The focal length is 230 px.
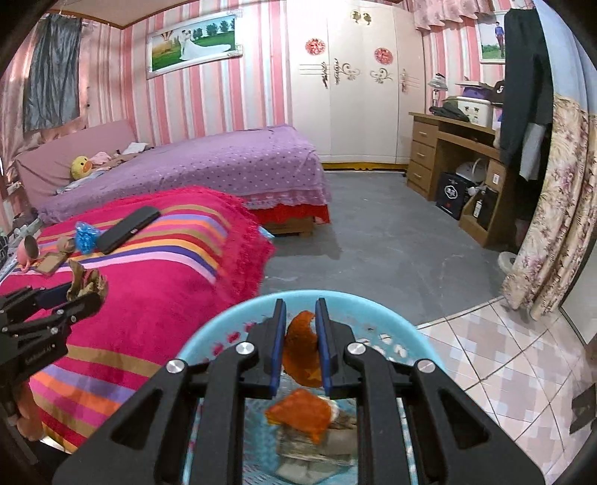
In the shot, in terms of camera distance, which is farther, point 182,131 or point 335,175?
point 182,131

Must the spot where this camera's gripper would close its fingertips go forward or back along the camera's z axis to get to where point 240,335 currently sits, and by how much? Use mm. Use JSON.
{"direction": "forward", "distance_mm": 103}

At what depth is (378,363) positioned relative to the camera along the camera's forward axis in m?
0.068

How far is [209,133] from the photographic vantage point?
257.8 centimetres

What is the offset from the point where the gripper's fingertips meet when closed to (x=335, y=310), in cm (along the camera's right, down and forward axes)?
(4.0, 3.8, 12.0)

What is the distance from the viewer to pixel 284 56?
7.006 feet

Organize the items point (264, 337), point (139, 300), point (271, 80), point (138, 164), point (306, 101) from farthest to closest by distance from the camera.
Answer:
point (271, 80) > point (306, 101) > point (138, 164) > point (139, 300) > point (264, 337)

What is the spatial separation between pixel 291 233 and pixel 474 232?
122.0 centimetres

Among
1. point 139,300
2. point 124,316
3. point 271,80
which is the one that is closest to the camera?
point 124,316

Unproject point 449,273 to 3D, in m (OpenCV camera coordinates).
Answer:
(0.753, 0.144, 0.975)

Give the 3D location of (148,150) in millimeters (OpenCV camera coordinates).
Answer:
(-1806, -1134, 2160)

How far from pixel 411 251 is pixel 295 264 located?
24.95 inches

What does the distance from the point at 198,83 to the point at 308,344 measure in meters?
3.220

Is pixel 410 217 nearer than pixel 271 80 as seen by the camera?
Yes

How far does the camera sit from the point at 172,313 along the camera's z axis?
0.235 metres

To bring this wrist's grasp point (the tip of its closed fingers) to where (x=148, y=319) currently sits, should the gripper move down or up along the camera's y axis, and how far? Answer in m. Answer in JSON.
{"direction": "down", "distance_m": 0.048}

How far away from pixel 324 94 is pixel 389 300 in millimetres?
2072

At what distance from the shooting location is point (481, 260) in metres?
1.029

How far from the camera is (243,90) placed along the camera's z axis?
233.8cm

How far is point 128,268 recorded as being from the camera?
0.908 ft

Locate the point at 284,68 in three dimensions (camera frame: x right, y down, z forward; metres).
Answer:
(-0.186, -2.187, 2.233)

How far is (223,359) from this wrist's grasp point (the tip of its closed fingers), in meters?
0.066

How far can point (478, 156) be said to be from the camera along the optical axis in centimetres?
122.6

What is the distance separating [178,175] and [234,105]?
2.049 m

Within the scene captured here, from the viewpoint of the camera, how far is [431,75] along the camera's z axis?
1.771 m

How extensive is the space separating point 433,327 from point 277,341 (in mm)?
877
